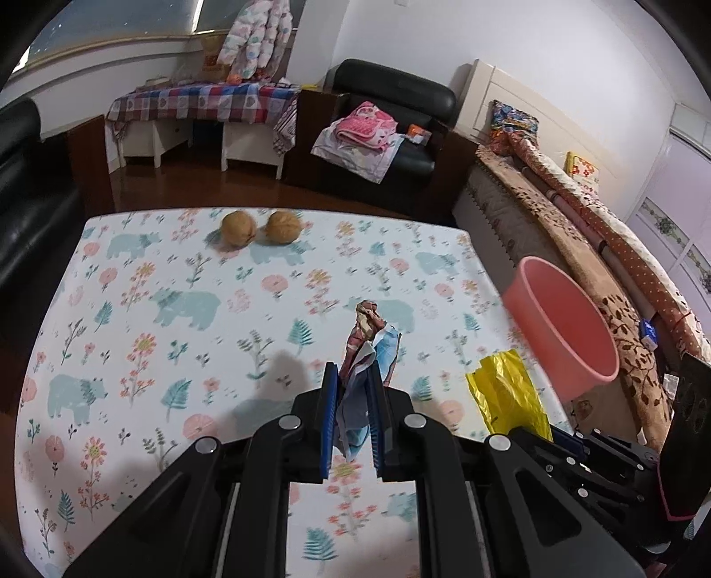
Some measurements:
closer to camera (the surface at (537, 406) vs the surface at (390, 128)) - The surface at (537, 406).
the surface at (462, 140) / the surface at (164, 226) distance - 52.0 inches.
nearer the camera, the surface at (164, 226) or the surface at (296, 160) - The surface at (164, 226).
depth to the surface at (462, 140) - 42.9 inches.
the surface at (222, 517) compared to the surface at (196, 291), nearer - The surface at (222, 517).
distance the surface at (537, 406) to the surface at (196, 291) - 10.8 inches.
